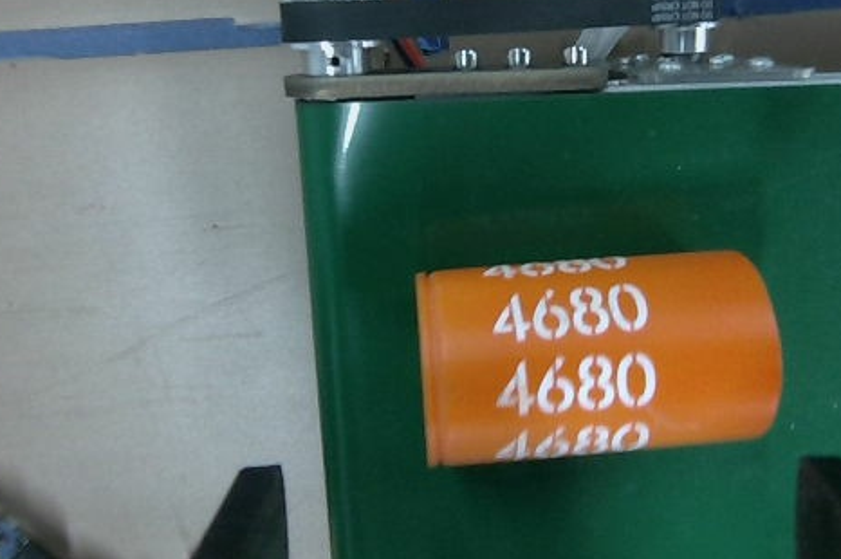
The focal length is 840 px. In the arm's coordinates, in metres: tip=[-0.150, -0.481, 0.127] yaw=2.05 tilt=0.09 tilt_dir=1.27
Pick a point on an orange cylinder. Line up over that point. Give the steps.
Orange cylinder: pixel (594, 356)
Going straight down, the gripper lands at: (517, 418)
Offset right in the picture ~ 0.017 m
Offset up in the picture ~ 0.014 m
Picture right, in the arm's axes = (cos(yaw), sin(yaw)) = (cos(2.05), sin(2.05)) = (-0.461, 0.887)
Picture up, in the arm's axes = (-sin(yaw), cos(yaw)) = (-0.887, -0.461)
Move = offset right * picture right + offset up * picture up = 0.017 * (-0.461, 0.887) + 0.014 * (-0.887, -0.461) = (-0.020, 0.009) m
Goal = tip + move = (-0.150, -0.481) + (-0.020, 0.009) = (-0.170, -0.472) m
Length of the move = sqrt((-0.020)**2 + 0.009**2) = 0.022 m
Lined up before moving (within 0.02 m)? 0.022 >= 0.02, so no
